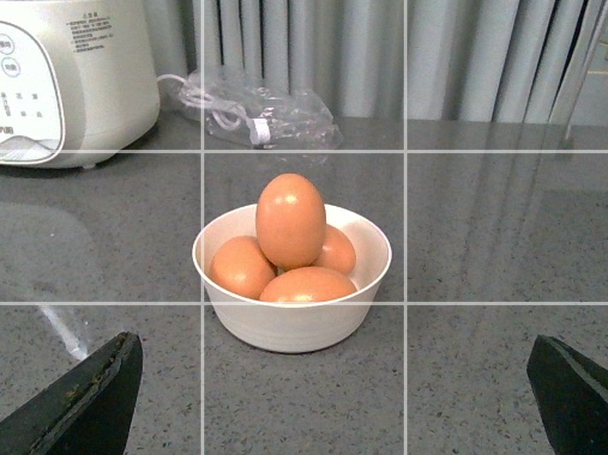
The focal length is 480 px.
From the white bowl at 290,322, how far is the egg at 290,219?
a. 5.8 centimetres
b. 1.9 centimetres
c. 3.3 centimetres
a.

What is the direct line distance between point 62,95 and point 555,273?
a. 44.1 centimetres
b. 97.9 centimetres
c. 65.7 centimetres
a.

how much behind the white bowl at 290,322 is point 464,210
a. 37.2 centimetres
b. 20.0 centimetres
b.

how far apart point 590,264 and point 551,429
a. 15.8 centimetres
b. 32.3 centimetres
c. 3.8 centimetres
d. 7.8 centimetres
b.

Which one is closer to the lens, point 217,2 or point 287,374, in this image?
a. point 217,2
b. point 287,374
b.

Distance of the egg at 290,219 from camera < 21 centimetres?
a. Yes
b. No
b.

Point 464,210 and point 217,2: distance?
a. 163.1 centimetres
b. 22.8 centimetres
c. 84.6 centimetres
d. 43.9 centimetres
d.

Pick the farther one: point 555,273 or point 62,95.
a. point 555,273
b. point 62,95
b.

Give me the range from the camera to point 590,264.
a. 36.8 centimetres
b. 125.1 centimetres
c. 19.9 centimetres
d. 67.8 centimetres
a.

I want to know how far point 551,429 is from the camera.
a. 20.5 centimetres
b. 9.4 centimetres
b.

